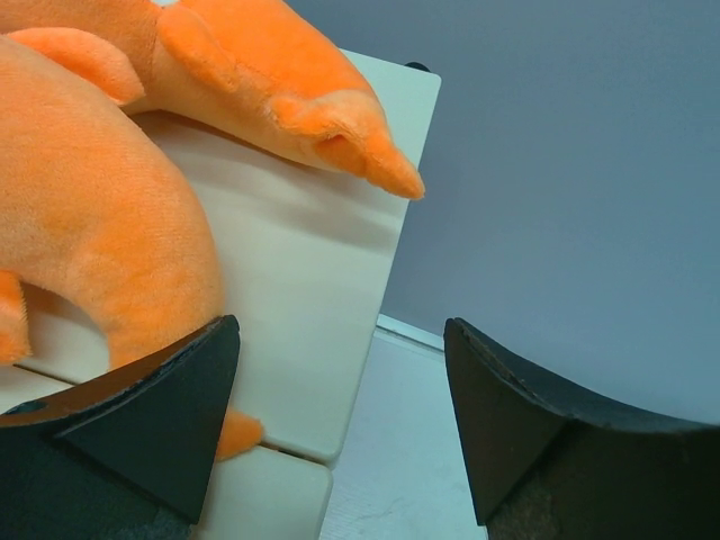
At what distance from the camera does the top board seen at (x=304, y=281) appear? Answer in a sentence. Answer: From the viewpoint of this photo, the top board seen at (x=304, y=281) is 0.176 meters away.
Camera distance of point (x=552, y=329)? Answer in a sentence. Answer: In camera coordinates, point (x=552, y=329) has a depth of 0.574 meters.
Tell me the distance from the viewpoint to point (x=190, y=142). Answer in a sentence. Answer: Point (x=190, y=142) appears at a camera distance of 0.211 meters.
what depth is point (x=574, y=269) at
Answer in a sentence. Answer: In this image, the depth of point (x=574, y=269) is roughly 0.473 meters.
